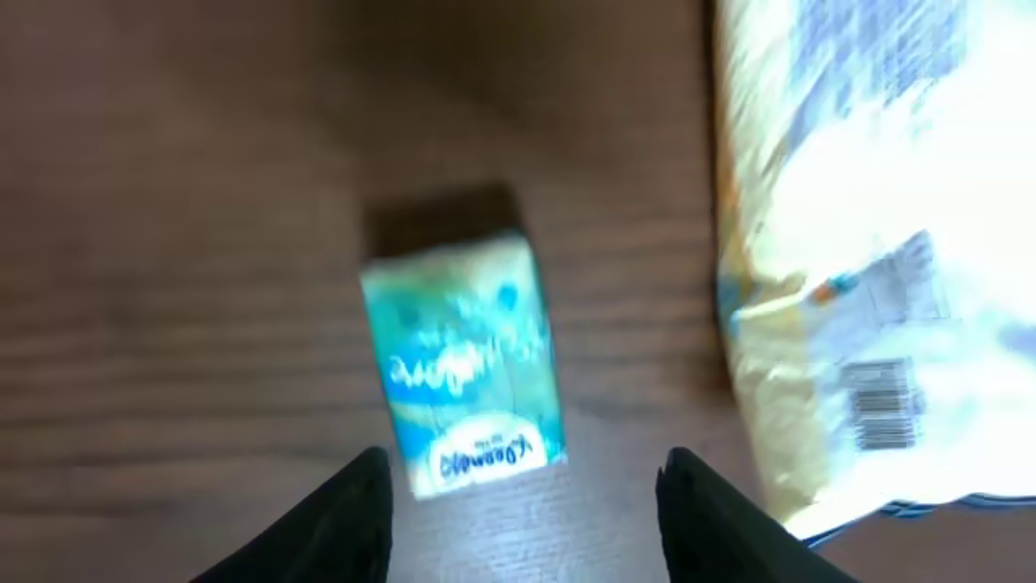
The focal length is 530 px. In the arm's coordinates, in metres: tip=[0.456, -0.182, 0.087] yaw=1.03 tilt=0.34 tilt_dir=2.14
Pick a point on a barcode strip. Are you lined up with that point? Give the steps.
Barcode strip: pixel (879, 381)
Spot straight below the gripper: (489, 385)
Gap right in the picture ≈ 0.113 m
Gap up in the picture ≈ 0.000 m
Picture right, in the arm's axes = (cos(yaw), sin(yaw)) = (cos(1.03), sin(1.03)) = (0.515, 0.857)
Picture up, in the arm's axes = (-sin(yaw), cos(yaw)) = (-0.857, 0.515)
Move = gap right · picture right + gap up · picture up = 0.113 · (0.515, 0.857) + 0.000 · (-0.857, 0.515) = (0.058, 0.097) m
Goal = tip + move = (0.456, -0.182) + (0.058, 0.097) = (0.514, -0.085) m
Length of the move = √(0.058² + 0.097²) = 0.113 m
Lined up (within 0.02 m)? 0.113 ≥ 0.02, so no
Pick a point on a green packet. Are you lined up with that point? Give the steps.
Green packet: pixel (455, 297)
Spot straight below the gripper: (489, 385)
Gap right in the picture ≈ -0.009 m
Gap up in the picture ≈ 0.024 m
Picture right, in the arm's axes = (cos(yaw), sin(yaw)) = (cos(1.03), sin(1.03)) = (0.515, 0.857)
Picture up, in the arm's axes = (-sin(yaw), cos(yaw)) = (-0.857, 0.515)
Move = gap right · picture right + gap up · picture up = -0.009 · (0.515, 0.857) + 0.024 · (-0.857, 0.515) = (-0.025, 0.005) m
Goal = tip + move = (0.456, -0.182) + (-0.025, 0.005) = (0.431, -0.177) m
Length of the move = √((-0.025)² + 0.005²) = 0.025 m
Lined up (within 0.02 m)? 0.025 ≥ 0.02, so no
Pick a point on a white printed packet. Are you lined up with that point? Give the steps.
White printed packet: pixel (876, 99)
Spot straight below the gripper: (489, 385)
Gap right in the picture ≈ 0.112 m
Gap up in the picture ≈ 0.081 m
Picture right, in the arm's axes = (cos(yaw), sin(yaw)) = (cos(1.03), sin(1.03)) = (0.515, 0.857)
Picture up, in the arm's axes = (-sin(yaw), cos(yaw)) = (-0.857, 0.515)
Move = gap right · picture right + gap up · picture up = 0.112 · (0.515, 0.857) + 0.081 · (-0.857, 0.515) = (-0.012, 0.138) m
Goal = tip + move = (0.456, -0.182) + (-0.012, 0.138) = (0.444, -0.044) m
Length of the move = √((-0.012)² + 0.138²) = 0.139 m
Lined up (within 0.02 m)? 0.139 ≥ 0.02, so no
